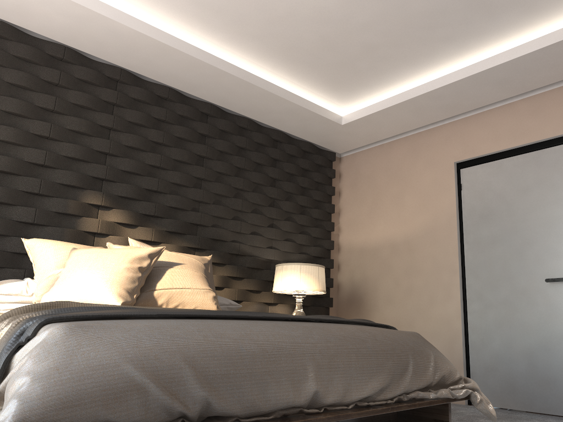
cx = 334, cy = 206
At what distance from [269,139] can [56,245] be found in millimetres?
2361

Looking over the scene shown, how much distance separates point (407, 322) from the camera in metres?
4.48

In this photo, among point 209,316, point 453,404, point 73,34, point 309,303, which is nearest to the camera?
point 209,316

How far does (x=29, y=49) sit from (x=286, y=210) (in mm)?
2424

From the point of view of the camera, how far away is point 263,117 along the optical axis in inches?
180

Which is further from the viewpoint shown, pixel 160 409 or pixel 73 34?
pixel 73 34

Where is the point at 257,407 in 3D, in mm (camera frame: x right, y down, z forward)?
(-253, 655, 1568)

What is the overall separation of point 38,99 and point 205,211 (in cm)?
145

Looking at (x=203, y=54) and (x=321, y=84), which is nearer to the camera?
(x=203, y=54)

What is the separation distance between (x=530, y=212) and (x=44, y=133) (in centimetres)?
364

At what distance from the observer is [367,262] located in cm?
497

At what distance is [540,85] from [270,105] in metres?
2.27

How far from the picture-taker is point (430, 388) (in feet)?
7.74

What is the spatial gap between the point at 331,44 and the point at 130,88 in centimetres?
161

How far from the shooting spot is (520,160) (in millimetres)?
4059

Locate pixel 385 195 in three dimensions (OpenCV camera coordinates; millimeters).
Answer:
(519, -112, 4980)

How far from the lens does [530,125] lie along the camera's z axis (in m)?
4.00

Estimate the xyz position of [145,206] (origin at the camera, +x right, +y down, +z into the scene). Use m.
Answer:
(-1.45, 0.00, 3.70)

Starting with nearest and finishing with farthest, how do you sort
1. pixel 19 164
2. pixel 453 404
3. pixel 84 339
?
1. pixel 84 339
2. pixel 19 164
3. pixel 453 404

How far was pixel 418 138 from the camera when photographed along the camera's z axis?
481cm

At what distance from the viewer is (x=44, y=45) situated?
11.1ft

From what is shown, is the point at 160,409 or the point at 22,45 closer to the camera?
the point at 160,409

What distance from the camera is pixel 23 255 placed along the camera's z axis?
309 cm
